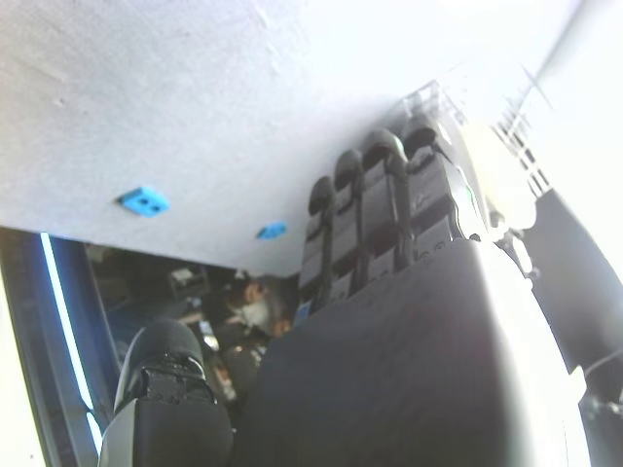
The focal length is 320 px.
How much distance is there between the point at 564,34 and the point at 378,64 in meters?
0.295

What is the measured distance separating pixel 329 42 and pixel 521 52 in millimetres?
289

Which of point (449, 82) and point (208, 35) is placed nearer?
point (208, 35)

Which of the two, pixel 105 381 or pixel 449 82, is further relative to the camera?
pixel 105 381

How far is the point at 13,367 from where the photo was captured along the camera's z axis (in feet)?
1.313

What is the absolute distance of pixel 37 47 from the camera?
0.163 metres

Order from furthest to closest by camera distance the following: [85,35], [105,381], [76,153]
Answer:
[105,381], [76,153], [85,35]

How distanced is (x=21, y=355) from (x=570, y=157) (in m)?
0.863

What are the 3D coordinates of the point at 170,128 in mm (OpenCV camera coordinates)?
(-132, -97, 259)

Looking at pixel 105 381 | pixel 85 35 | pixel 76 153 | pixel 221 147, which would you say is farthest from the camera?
pixel 105 381

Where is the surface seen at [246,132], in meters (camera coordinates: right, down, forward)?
(-0.082, -0.110, 0.305)

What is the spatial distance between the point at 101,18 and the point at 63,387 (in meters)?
0.489

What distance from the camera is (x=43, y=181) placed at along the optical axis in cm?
24.4

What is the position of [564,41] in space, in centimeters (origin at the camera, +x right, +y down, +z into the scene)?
(30.2, -27.2, 41.2)

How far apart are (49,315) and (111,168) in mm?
348

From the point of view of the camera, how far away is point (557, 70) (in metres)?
0.449

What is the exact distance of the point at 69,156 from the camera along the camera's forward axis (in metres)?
0.236

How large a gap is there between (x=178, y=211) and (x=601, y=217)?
0.649m

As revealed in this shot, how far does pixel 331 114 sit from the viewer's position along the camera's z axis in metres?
0.337

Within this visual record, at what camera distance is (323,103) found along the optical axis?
0.315 meters

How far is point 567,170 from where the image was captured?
1.795 ft

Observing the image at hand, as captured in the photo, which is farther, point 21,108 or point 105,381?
point 105,381

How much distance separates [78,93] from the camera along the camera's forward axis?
0.197m
